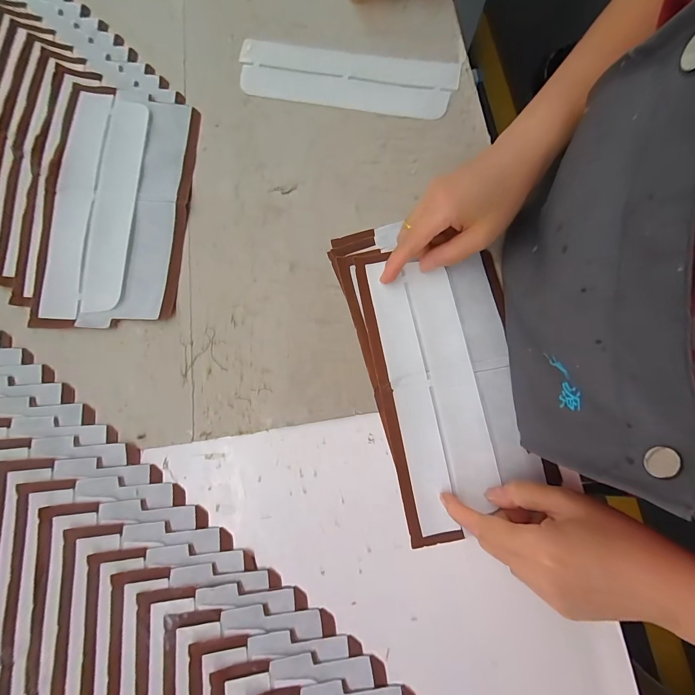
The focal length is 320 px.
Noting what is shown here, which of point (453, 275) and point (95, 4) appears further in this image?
point (95, 4)

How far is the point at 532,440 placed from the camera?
22.0 centimetres

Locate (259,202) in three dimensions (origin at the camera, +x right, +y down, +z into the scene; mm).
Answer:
(-85, -141, 314)

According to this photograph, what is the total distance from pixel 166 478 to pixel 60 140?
0.335m

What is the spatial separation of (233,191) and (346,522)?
319 mm

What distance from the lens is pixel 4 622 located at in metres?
0.234

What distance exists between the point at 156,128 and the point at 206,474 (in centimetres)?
33.6

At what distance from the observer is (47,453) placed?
0.263m

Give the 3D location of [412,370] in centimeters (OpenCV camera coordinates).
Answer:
(5.5, 1.9, 27.3)

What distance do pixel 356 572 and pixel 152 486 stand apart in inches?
7.03

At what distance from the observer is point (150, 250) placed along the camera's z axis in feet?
0.988

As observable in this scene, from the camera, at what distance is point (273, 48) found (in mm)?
346

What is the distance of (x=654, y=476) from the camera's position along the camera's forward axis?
0.492ft

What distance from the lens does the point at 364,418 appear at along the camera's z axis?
27.5 centimetres

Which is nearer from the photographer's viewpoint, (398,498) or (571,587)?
(571,587)

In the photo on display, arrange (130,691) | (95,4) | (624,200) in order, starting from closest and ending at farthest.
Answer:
(624,200) → (130,691) → (95,4)

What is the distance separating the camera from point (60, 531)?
0.811ft

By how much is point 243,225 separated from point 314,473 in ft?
0.773

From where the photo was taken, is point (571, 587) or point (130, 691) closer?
point (571, 587)

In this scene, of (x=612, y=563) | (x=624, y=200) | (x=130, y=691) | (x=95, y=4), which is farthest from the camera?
(x=95, y=4)

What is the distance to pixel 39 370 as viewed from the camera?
28.1 centimetres

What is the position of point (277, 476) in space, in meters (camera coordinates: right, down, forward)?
(-0.058, 0.107, 0.268)

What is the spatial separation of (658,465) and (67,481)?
387 millimetres
